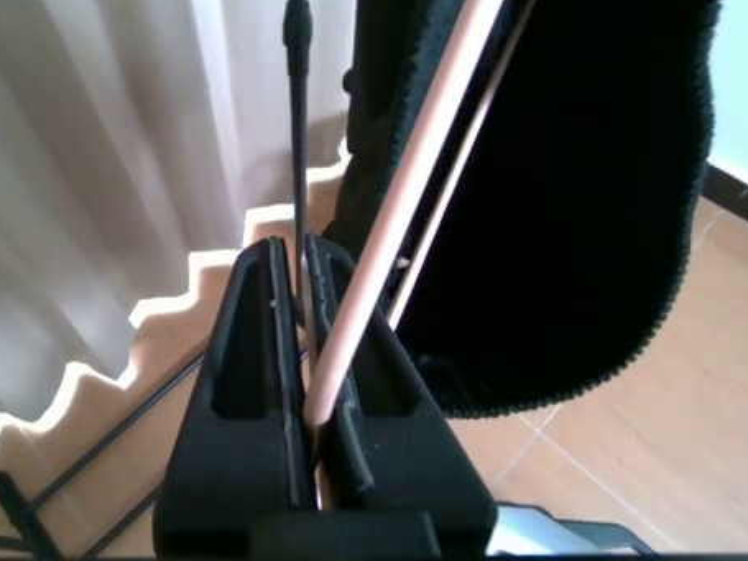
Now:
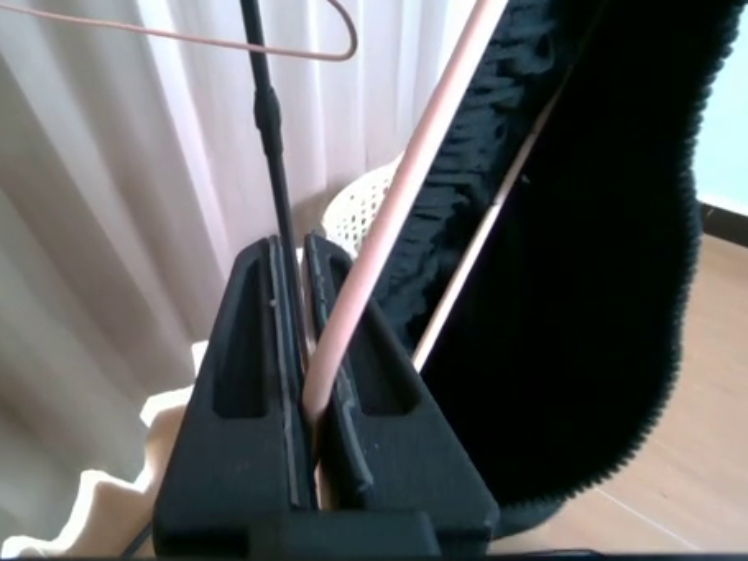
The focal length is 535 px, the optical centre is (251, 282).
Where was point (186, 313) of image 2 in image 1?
[187, 221]
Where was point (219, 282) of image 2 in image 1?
[223, 195]
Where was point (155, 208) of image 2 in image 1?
[165, 112]
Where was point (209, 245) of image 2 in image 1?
[219, 158]
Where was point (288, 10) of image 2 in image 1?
out of view
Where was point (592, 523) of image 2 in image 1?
[545, 477]
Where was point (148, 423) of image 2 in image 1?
[136, 325]
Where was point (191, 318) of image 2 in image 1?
[191, 227]
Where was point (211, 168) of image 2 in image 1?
[229, 76]
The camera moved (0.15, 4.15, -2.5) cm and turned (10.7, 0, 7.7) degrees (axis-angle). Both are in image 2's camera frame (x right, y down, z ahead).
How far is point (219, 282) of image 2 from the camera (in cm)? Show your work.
In image 1: (223, 195)
Lens distortion: small
Without the rotation = (223, 195) rotated by (-10.7, 0, -7.7) degrees = (219, 300)
Shift in y = 300 - 282 = 18 px
Pixels from centre = 300 - 282 = 18 px
Depth = (focal length × move down - pixels from centre × move ahead) / shift = (535 × 4.15 - 18 × (-2.5)) / 18 = (2220.25 - (-45)) / 18 = 2265.25 / 18 = 125.8 cm
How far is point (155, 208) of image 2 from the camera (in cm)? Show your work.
In image 1: (165, 112)
Lens distortion: small
Without the rotation = (165, 112) rotated by (-10.7, 0, -7.7) degrees = (154, 229)
Shift in y = 229 - 208 = 21 px
Pixels from centre = 229 - 282 = -53 px
Depth = (focal length × move down - pixels from centre × move ahead) / shift = (535 × 4.15 - (-53) × (-2.5)) / 21 = (2220.25 - 132.5) / 21 = 2087.75 / 21 = 99.4 cm
